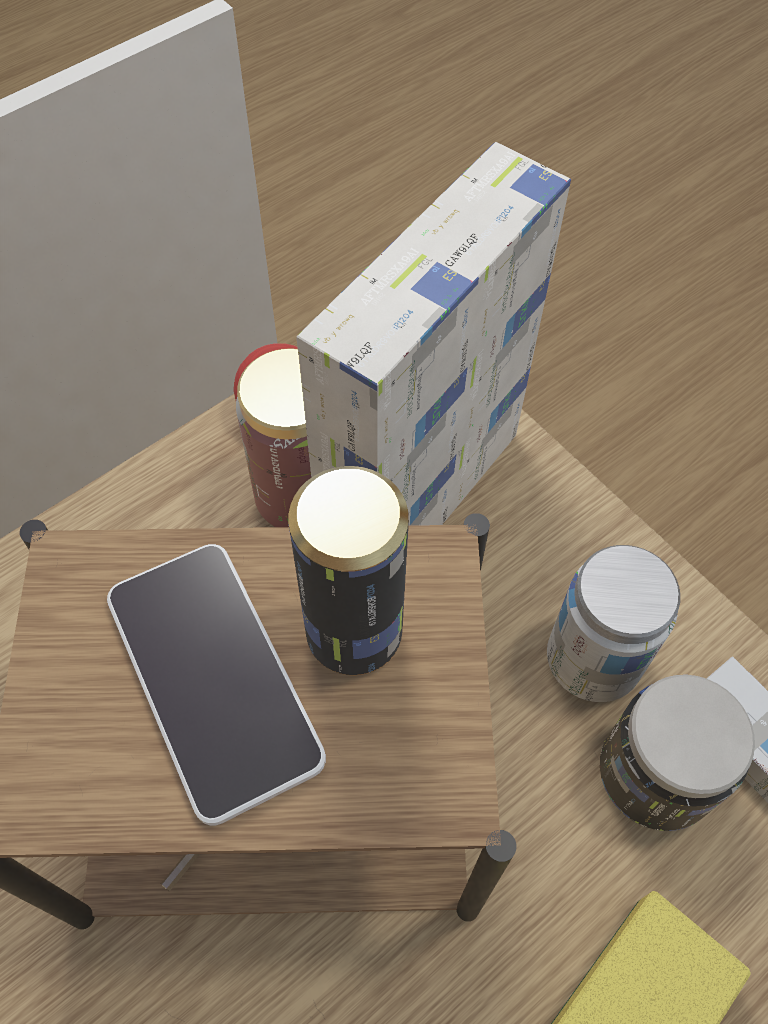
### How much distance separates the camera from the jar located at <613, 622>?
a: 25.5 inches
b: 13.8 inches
a

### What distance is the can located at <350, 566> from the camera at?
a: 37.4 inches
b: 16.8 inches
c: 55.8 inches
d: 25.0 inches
b

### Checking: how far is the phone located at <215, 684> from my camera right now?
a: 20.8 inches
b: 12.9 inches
a

